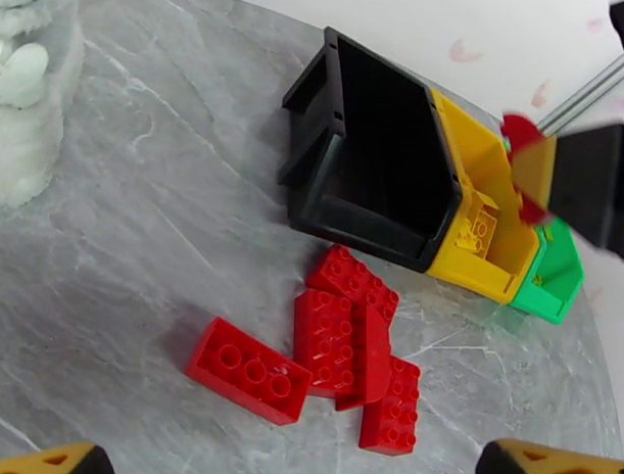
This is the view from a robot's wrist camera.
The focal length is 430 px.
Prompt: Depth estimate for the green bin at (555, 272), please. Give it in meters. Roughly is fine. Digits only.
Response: 0.45

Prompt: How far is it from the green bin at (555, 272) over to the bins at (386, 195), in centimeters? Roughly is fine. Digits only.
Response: 25

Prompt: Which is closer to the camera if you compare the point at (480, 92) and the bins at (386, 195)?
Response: bins at (386, 195)

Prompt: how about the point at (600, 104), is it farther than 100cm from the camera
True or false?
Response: False

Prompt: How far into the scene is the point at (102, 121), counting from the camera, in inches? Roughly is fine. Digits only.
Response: 10

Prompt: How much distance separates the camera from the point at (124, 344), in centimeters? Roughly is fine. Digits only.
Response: 21

